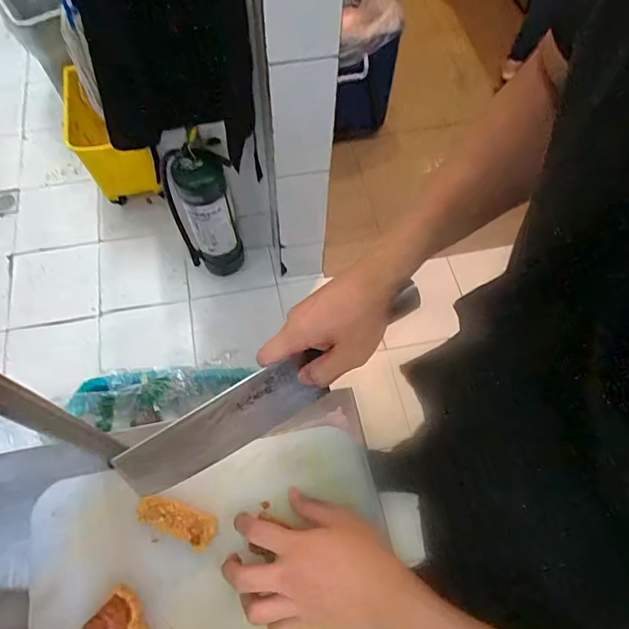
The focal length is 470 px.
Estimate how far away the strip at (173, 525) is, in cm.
46.8
